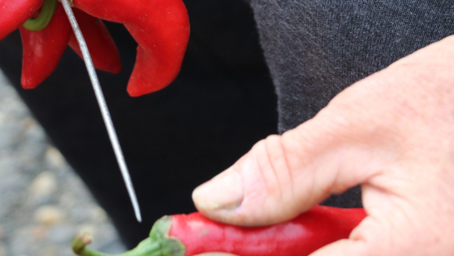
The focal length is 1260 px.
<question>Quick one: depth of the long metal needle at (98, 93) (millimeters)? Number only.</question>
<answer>445</answer>
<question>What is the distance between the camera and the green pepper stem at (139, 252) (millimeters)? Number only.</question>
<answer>429</answer>
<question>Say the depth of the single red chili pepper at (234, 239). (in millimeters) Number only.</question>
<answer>421</answer>
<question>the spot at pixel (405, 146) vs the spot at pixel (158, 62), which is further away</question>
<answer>spot at pixel (158, 62)</answer>
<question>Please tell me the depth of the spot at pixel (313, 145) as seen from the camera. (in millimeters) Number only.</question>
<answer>393</answer>
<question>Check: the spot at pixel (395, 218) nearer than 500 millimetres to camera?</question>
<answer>Yes</answer>
